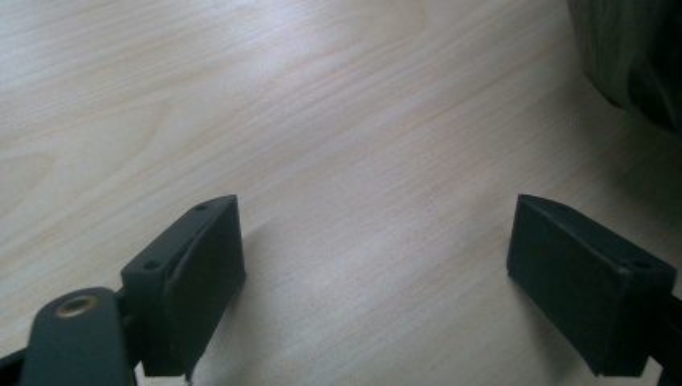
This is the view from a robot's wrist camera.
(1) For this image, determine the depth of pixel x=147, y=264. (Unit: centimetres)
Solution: 6.7
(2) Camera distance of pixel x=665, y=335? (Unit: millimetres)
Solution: 64
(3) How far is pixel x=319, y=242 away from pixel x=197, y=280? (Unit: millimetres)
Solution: 59
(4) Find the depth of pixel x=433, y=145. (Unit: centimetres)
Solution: 14.8
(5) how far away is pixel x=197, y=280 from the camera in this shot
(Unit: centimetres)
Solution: 7.5
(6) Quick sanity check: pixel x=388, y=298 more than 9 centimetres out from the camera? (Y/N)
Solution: Y
